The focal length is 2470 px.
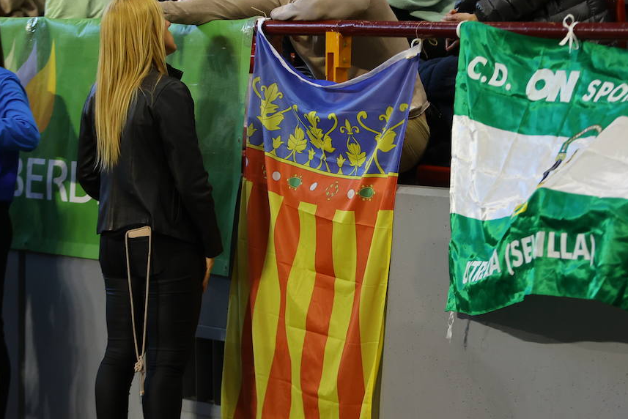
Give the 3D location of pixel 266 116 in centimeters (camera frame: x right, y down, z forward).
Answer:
(-19, -38, 996)

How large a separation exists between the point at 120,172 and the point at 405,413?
4.75 feet

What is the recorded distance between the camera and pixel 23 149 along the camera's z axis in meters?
10.9

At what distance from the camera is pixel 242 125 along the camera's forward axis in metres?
10.2

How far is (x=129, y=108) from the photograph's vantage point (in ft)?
31.3

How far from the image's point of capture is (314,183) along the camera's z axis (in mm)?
9696

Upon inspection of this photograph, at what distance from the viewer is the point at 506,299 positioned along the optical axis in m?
8.42

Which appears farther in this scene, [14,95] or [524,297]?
[14,95]

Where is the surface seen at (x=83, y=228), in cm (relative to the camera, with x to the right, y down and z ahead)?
(-105, 9, 1129)

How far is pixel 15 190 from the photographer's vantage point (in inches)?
463

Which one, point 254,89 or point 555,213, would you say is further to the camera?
point 254,89

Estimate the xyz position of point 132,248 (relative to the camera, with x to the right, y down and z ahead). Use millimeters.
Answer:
(-701, 151, 9548)

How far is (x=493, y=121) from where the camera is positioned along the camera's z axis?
8634 mm

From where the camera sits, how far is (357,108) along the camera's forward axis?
9421mm

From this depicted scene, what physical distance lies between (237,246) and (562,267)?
252 centimetres

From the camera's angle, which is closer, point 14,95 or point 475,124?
point 475,124

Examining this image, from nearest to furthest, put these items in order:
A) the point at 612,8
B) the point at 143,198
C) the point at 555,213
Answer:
the point at 555,213
the point at 143,198
the point at 612,8

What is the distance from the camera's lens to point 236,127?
33.5ft

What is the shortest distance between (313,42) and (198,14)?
0.52 m

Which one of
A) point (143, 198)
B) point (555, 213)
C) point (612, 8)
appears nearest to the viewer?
point (555, 213)

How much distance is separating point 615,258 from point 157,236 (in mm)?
2387

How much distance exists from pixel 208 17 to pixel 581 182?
2988 millimetres

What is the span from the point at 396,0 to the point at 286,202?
9.13ft
